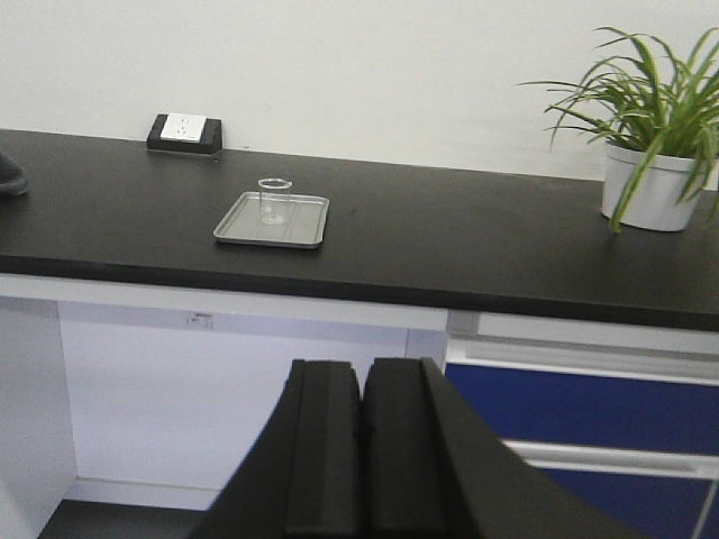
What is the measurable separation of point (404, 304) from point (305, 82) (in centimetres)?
78.0

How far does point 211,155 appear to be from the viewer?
1246 millimetres

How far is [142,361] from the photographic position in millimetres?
1129

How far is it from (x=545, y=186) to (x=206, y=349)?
2.630 ft

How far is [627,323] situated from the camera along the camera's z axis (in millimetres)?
678

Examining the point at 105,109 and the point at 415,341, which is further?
the point at 105,109

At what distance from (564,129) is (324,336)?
0.744 metres

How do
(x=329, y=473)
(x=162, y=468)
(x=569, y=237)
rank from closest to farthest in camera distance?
(x=329, y=473) < (x=569, y=237) < (x=162, y=468)

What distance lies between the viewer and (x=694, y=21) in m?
1.231

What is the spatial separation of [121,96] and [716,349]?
4.114ft

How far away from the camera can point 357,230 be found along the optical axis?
0.837 m

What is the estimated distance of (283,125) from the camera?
51.80 inches

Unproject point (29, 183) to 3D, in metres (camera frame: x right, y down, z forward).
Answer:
(-0.530, -0.108, 0.911)

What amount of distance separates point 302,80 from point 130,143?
0.419m

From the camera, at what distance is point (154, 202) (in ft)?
2.885

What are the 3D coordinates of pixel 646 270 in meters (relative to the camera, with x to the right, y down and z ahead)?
(0.407, 0.028, 0.790)

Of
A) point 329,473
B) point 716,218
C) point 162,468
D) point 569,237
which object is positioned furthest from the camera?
point 162,468

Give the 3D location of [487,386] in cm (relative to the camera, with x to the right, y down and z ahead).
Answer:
(16.8, 17.7, 72.5)

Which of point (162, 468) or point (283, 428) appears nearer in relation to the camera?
point (283, 428)

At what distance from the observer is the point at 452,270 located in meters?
0.724

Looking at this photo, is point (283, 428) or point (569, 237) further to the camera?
point (569, 237)

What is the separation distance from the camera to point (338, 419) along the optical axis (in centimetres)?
9.5
